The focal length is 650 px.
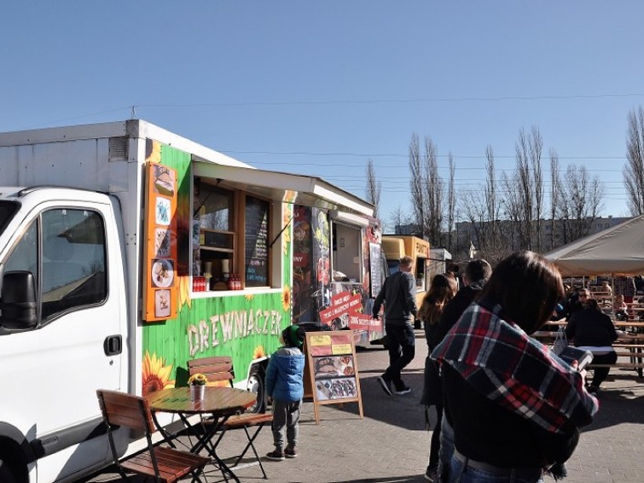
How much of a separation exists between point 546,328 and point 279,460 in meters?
7.22

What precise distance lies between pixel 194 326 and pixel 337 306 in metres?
3.82

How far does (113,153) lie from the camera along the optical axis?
5135 millimetres

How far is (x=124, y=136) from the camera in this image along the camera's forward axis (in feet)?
16.8

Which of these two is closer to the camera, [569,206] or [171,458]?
[171,458]

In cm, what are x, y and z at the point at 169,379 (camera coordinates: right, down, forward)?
(-130, 117, 553)

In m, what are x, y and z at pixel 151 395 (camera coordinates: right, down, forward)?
(-1.34, 1.21, 5.10)

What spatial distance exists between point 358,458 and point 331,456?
27 cm

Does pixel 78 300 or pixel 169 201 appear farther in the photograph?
pixel 169 201

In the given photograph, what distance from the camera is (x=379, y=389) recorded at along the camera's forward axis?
32.3 feet

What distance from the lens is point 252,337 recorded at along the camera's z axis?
723 centimetres

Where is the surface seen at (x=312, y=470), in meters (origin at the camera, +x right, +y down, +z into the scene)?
(-0.08, 2.07, 5.86)

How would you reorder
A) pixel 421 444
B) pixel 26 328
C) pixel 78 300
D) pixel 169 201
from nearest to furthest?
1. pixel 26 328
2. pixel 78 300
3. pixel 169 201
4. pixel 421 444

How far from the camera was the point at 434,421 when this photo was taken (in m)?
7.85

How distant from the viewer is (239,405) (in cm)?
469

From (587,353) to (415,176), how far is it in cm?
4456

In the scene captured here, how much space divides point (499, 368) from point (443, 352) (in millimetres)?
248

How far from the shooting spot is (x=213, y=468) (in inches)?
232

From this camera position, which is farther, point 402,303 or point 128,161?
point 402,303

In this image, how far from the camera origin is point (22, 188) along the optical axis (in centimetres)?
448

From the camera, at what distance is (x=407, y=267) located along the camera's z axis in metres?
9.54

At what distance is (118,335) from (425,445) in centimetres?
353

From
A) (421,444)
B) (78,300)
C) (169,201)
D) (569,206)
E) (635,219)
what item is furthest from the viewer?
(569,206)
